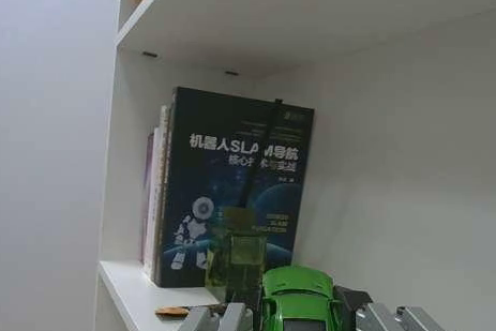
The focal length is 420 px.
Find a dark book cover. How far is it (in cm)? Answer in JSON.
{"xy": [218, 129], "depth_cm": 57.0}
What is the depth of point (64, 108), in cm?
99.4
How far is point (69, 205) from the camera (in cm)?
101.8
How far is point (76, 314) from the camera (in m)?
1.04
